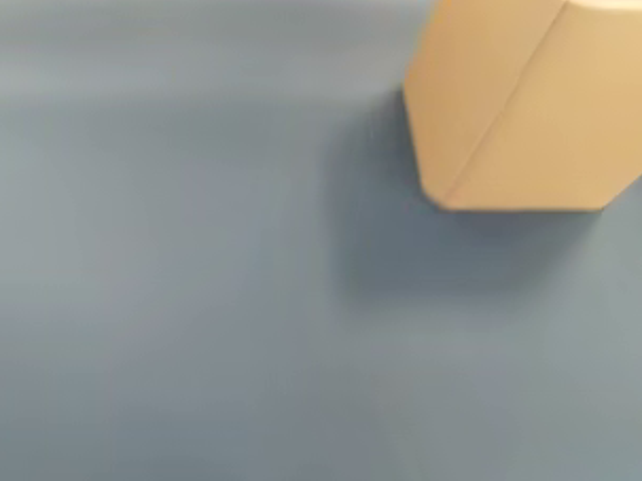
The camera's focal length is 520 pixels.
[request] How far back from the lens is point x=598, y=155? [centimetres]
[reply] 23.5 cm
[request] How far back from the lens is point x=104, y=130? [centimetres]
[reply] 23.3 cm
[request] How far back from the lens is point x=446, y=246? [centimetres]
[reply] 24.0 cm
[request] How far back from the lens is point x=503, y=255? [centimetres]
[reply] 24.3 cm
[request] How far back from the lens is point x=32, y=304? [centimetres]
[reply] 19.1 cm
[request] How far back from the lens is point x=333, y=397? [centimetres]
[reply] 19.7 cm
